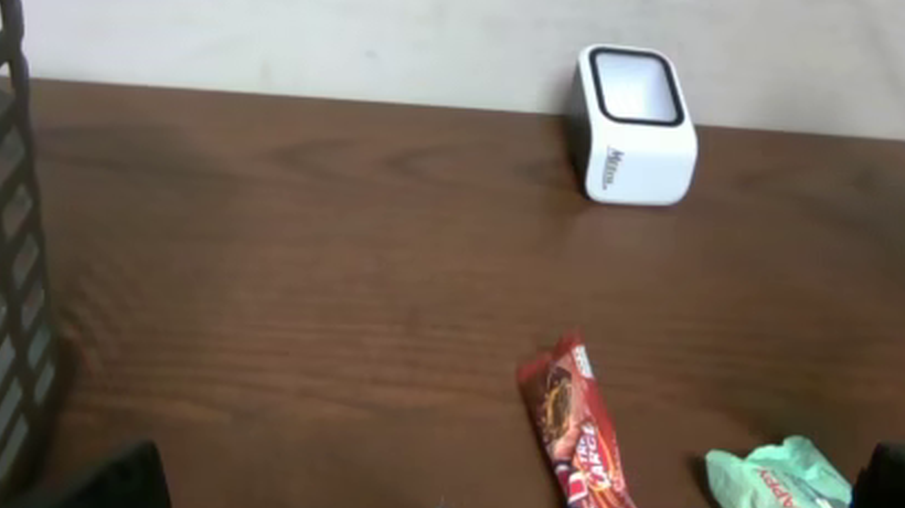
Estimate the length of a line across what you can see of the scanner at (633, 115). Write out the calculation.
Real size ≈ 13.2 cm
Opposite edges: (633, 49), (633, 204)
Size in the image = 204 - 49 = 155 px
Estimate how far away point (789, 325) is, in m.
0.493
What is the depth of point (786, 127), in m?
0.726
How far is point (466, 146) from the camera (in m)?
0.607
